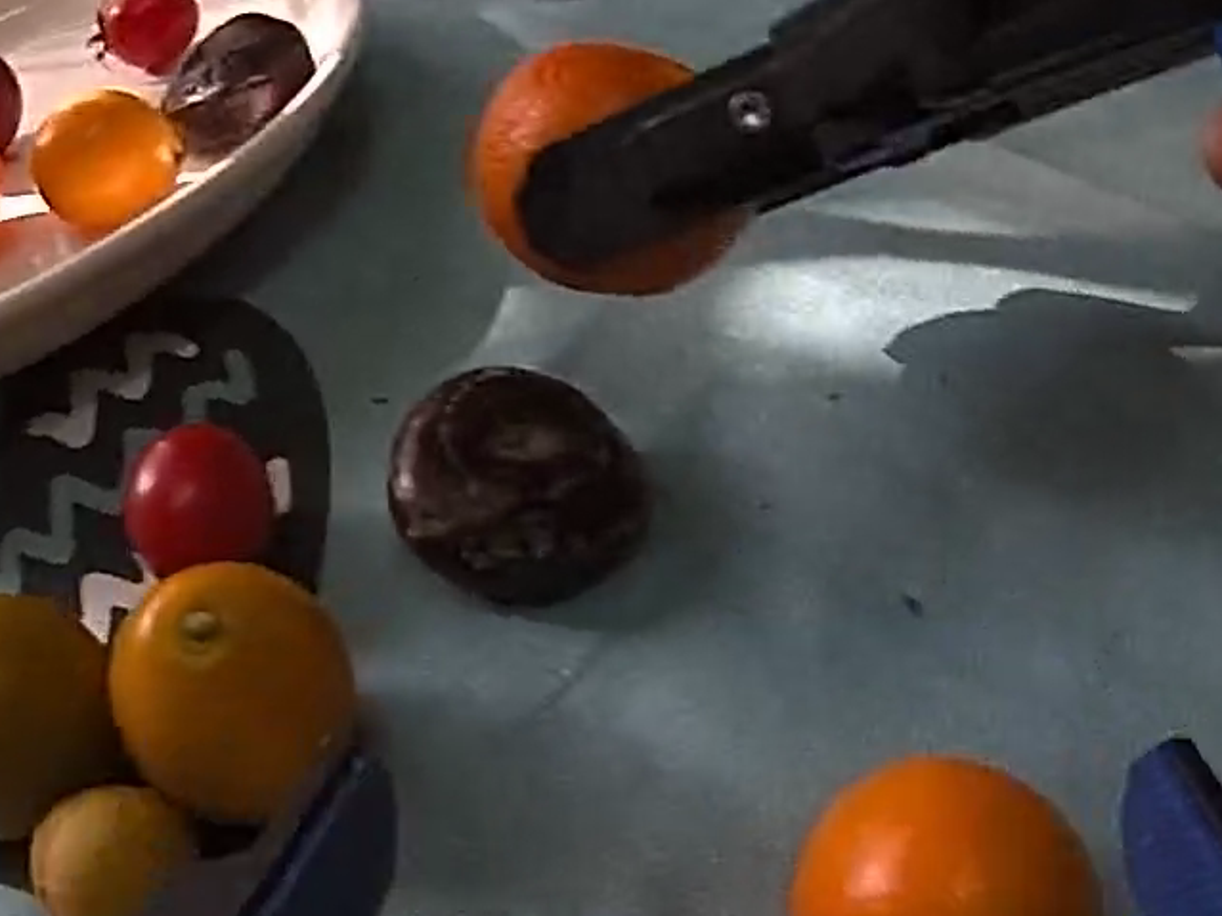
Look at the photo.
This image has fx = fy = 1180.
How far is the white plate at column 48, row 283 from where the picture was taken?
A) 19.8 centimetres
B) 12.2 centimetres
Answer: A
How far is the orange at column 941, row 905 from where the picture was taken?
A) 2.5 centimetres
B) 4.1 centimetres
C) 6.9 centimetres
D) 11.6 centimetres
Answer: D
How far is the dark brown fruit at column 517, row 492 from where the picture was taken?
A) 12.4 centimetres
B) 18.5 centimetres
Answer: B
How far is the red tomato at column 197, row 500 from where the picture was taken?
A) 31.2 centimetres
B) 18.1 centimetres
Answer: B
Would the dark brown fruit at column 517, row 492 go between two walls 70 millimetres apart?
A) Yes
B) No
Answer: A
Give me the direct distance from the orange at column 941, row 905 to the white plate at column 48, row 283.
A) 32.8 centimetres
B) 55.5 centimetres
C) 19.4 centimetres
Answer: C
